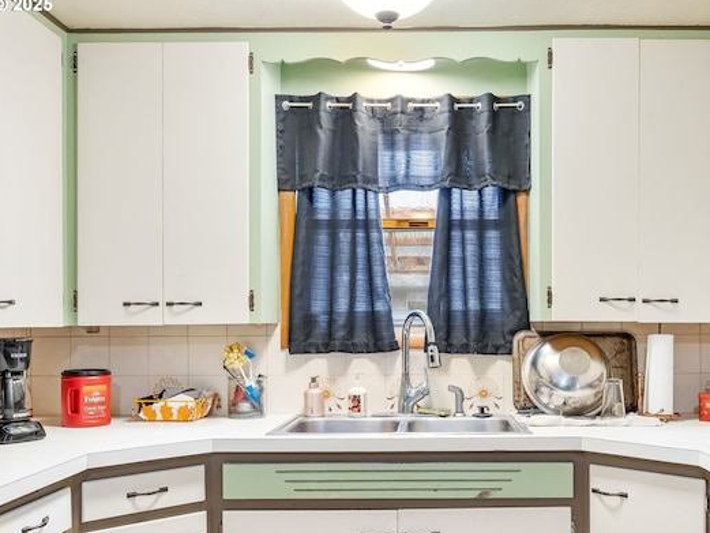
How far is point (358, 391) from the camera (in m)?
2.639
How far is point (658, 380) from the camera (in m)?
2.506
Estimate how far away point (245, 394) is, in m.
2.559
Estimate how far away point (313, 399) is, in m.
2.607
